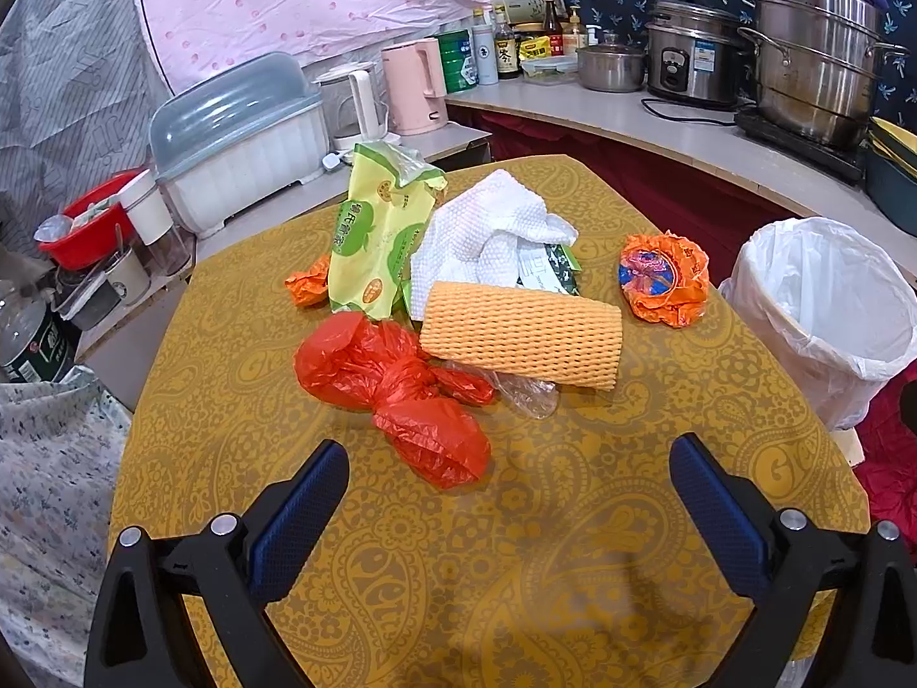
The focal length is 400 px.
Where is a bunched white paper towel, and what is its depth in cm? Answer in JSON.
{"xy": [492, 234], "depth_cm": 29.8}
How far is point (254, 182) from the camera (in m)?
0.654
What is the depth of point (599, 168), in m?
0.797
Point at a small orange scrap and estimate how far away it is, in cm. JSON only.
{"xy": [310, 286], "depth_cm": 39.3}
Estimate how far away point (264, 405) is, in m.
0.312
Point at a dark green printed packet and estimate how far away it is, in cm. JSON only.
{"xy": [558, 264], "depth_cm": 32.2}
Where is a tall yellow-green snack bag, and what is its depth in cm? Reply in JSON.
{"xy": [377, 234], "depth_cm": 34.7}
